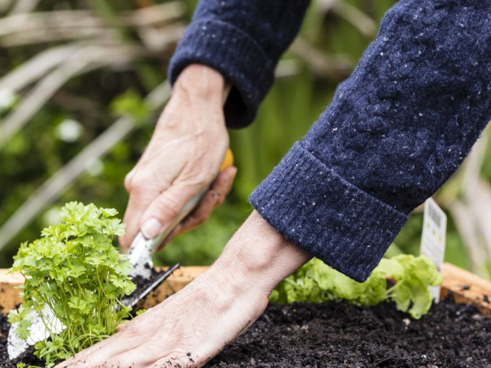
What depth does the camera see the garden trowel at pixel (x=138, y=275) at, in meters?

about 1.135 m

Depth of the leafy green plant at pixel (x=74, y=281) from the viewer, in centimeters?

about 101.9 cm

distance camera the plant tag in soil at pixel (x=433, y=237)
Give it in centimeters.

about 120.1 cm

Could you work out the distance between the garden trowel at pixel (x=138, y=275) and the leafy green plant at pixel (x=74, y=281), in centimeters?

about 13.0 cm

